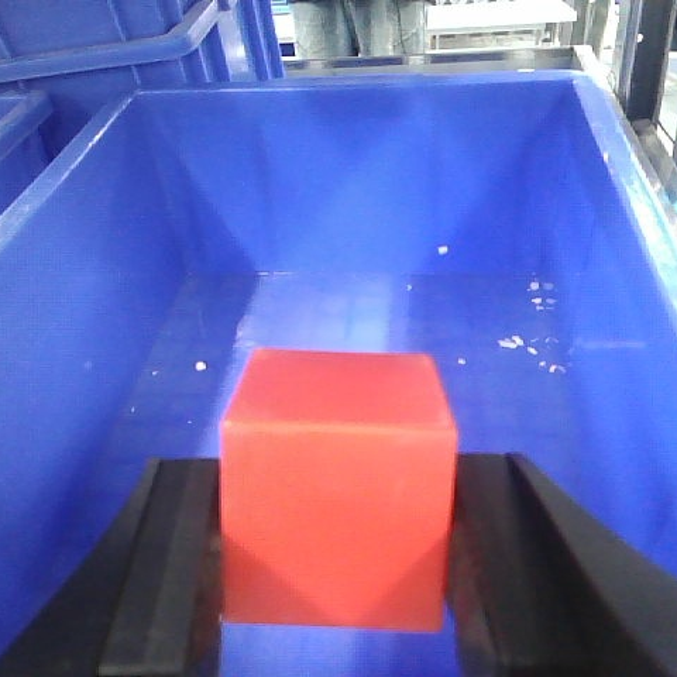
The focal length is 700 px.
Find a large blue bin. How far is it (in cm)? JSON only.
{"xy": [471, 222], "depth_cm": 55.8}
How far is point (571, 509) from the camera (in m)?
0.096
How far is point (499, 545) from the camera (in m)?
0.094
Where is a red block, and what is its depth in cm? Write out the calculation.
Position in the image: (337, 440)
Edge pixels: (221, 485), (452, 493)
Apparent size = √((452 - 221)² + (493 - 485)²) = 231 px
True size ≈ 3.5 cm
Distance = focal length · true size / apparent size = 700 · 3.5 / 231 = 10.6 cm
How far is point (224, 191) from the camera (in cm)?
56.6
